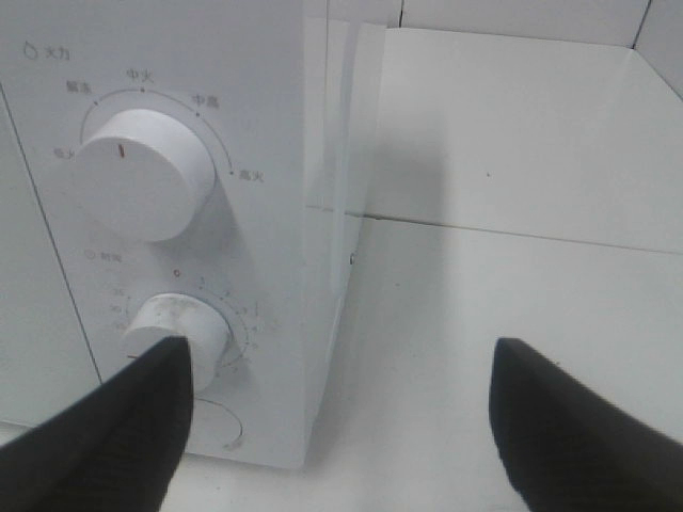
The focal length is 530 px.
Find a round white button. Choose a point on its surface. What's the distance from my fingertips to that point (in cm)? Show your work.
Where the fingertips would meet: pixel (342, 374), depth ≈ 12.0 cm
Round white button: pixel (143, 173), depth ≈ 15.1 cm
Ahead = object depth − fingertip depth = 15.1 − 12.0 = 3.1 cm
Right of the fingertips ≈ -5.6 cm
Down from the fingertips ≈ -4.9 cm
Straight-line distance = √(ahead² + right² + down²) = √(3.1² + (-5.6)² + (-4.9)²) = 8.1 cm
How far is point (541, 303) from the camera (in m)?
0.392
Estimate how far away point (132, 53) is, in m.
0.148
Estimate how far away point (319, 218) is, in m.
0.205
